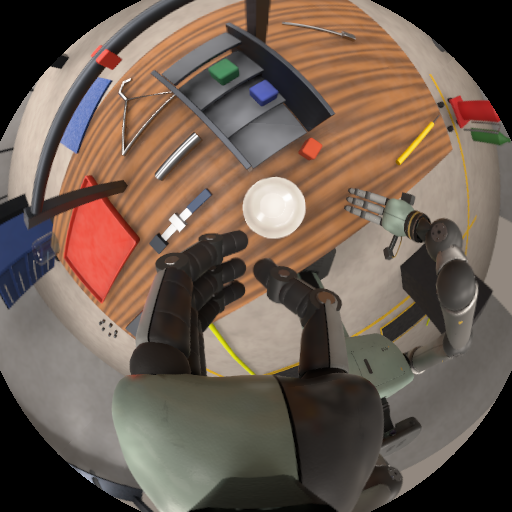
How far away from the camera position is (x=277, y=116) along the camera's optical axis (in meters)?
0.33

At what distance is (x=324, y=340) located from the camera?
2.55 inches

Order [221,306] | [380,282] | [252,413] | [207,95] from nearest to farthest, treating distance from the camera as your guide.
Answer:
[252,413] → [221,306] → [207,95] → [380,282]

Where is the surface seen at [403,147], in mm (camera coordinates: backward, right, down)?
(-343, 522, -384)

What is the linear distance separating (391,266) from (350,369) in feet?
6.03

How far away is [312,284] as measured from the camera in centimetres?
111.2

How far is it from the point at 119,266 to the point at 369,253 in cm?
200.3

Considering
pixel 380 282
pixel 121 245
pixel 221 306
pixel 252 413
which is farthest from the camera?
pixel 380 282

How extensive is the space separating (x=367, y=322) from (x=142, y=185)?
2882 millimetres

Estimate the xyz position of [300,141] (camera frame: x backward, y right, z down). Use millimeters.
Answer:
(-374, 121, -310)

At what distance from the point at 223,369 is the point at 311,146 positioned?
128.49 inches

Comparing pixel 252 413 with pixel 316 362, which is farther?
pixel 316 362

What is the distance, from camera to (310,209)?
46.4 cm

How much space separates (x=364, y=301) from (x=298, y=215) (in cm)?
200.9

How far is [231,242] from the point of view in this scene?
108mm

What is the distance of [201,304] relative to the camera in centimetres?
9.4

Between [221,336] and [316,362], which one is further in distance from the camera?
[221,336]

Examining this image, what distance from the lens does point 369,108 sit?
0.30 metres

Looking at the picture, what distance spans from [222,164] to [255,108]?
176mm

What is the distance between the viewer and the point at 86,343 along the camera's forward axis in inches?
110.59

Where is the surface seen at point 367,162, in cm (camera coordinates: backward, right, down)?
(-38.8, 34.6, -29.0)

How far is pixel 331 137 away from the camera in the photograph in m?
0.36
